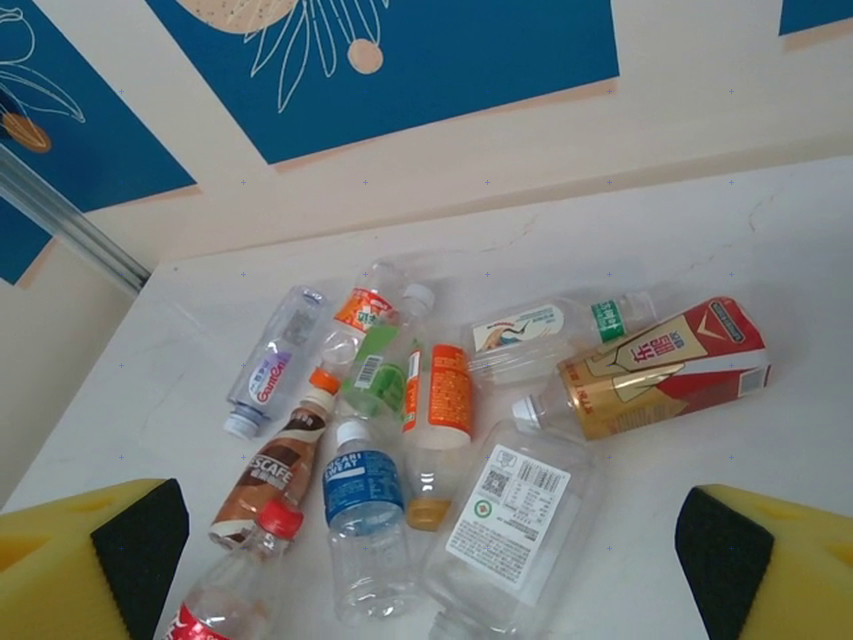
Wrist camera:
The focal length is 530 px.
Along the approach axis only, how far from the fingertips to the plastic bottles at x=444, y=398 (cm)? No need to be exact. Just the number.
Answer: 29
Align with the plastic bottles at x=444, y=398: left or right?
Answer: right
